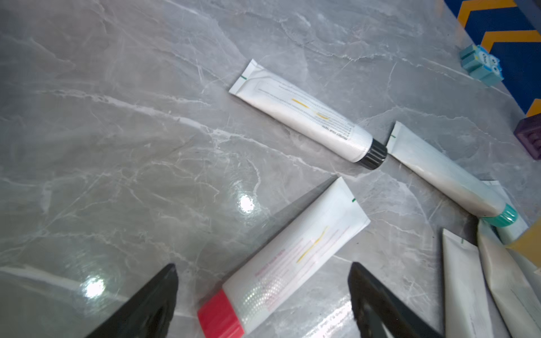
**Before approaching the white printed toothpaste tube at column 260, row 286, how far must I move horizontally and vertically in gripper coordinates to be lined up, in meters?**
Left: 0.003 m / down: 0.034 m.

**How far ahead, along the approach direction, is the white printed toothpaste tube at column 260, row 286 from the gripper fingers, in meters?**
0.015 m.

